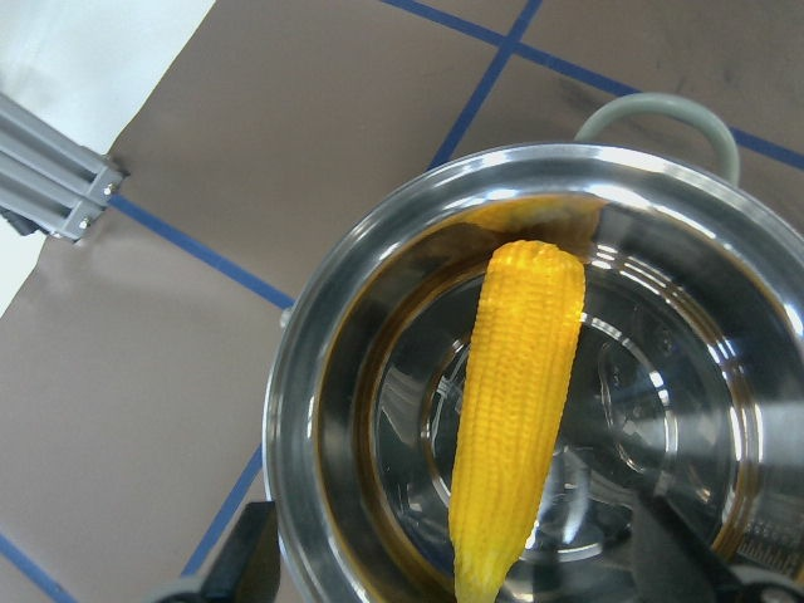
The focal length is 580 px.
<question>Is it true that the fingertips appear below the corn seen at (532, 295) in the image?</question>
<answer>Yes.</answer>
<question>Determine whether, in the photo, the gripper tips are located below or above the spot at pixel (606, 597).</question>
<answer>Above.</answer>
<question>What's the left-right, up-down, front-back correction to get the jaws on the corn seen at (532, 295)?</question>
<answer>47 millimeters to the right; 49 millimeters up; 119 millimeters forward.</answer>
